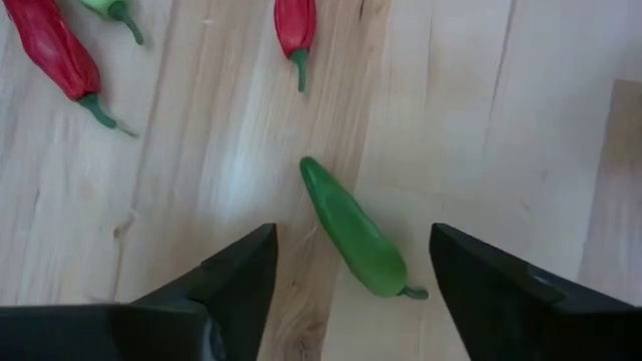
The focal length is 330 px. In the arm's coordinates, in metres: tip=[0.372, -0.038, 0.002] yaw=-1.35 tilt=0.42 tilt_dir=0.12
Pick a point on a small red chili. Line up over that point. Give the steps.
Small red chili: pixel (56, 51)
Going straight down, the gripper lands at: (354, 240)
Offset right in the picture ≈ -0.098 m
Offset up in the picture ≈ 0.063 m
Picture right, in the arm's axes = (cos(yaw), sin(yaw)) = (cos(-1.35), sin(-1.35)) = (0.219, -0.976)
Picture up, in the arm's axes = (-sin(yaw), cos(yaw)) = (0.976, 0.219)
Move = offset right × picture right + offset up × picture up = -0.098 × (0.219, -0.976) + 0.063 × (0.976, 0.219) = (0.040, 0.109) m
New position = tip + move = (0.372, -0.038) + (0.040, 0.109) = (0.412, 0.071) m
Length of the move = √(0.040² + 0.109²) = 0.116 m
Already lined up (within 0.02 m)? 0.116 ≥ 0.02, so no
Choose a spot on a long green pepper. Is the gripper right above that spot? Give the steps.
Long green pepper: pixel (371, 255)
Going straight down, the gripper lands at: (354, 240)
Offset right in the picture ≈ 0.005 m
Offset up in the picture ≈ -0.004 m
Picture right, in the arm's axes = (cos(yaw), sin(yaw)) = (cos(-1.35), sin(-1.35)) = (0.219, -0.976)
Picture up, in the arm's axes = (-sin(yaw), cos(yaw)) = (0.976, 0.219)
Move = offset right × picture right + offset up × picture up = 0.005 × (0.219, -0.976) + (-0.004) × (0.976, 0.219) = (-0.003, -0.006) m
New position = tip + move = (0.372, -0.038) + (-0.003, -0.006) = (0.369, -0.044) m
Length of the move = √((-0.003)² + (-0.006)²) = 0.007 m
Lined up (within 0.02 m)? 0.007 < 0.02, so yes
